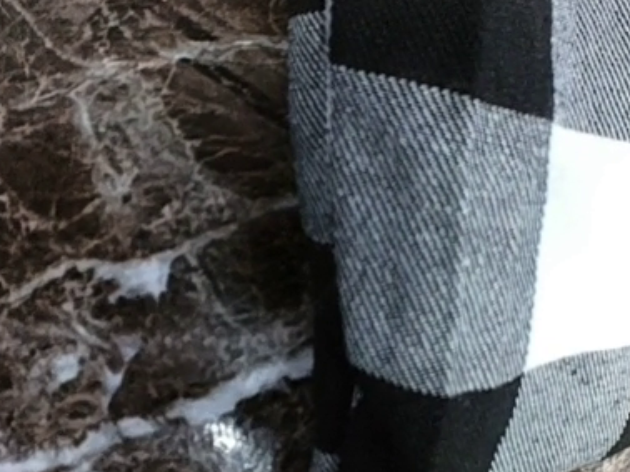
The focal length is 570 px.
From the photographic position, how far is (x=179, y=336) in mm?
90

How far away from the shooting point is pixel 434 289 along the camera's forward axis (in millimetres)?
74

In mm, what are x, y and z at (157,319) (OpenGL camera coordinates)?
(-25, -13, -89)

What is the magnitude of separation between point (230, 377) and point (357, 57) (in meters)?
0.056

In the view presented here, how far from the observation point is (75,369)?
8.3 centimetres

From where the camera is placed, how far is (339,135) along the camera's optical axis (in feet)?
0.240

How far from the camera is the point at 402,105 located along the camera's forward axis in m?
0.069

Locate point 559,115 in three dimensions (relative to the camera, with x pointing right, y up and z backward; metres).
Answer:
(0.035, 0.018, -0.076)

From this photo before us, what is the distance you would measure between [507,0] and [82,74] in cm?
6.1

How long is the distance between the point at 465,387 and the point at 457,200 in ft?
0.092

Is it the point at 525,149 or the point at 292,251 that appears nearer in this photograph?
the point at 525,149

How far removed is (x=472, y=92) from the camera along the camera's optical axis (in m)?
0.068

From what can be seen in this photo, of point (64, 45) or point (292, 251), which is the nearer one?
point (64, 45)

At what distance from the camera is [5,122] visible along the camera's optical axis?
7.5 centimetres

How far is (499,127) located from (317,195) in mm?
28

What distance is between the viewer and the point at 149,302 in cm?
8.8

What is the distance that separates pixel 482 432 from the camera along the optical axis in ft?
0.279

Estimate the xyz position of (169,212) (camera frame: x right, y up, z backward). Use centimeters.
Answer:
(-2.3, 0.4, -8.8)

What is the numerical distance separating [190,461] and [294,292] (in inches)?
1.37
